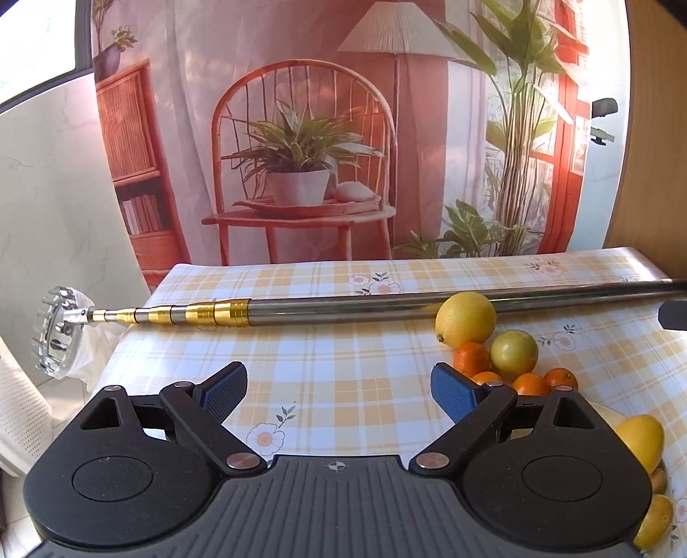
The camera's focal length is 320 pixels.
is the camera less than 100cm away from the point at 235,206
Yes
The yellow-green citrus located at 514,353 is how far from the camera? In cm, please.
24cm
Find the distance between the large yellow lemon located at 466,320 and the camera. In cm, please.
27cm
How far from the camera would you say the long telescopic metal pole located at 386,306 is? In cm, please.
33cm
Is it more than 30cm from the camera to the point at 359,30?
Yes
